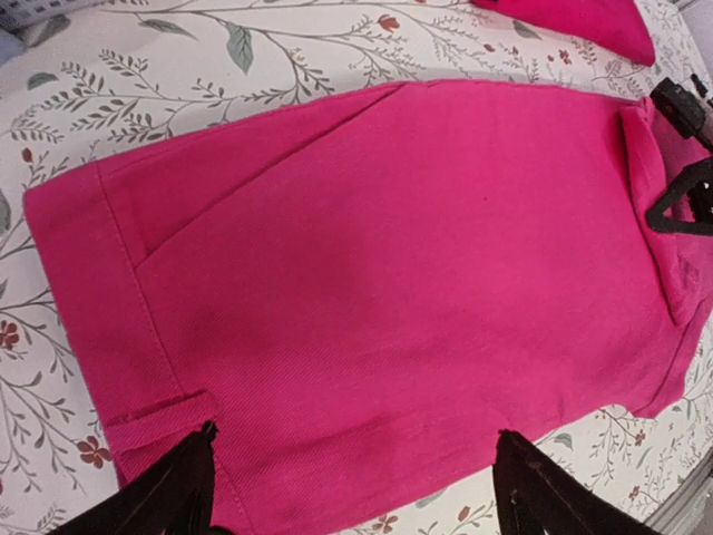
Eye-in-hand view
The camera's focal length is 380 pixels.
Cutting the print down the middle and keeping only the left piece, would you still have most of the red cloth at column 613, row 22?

no

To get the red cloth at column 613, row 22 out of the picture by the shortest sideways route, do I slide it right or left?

right

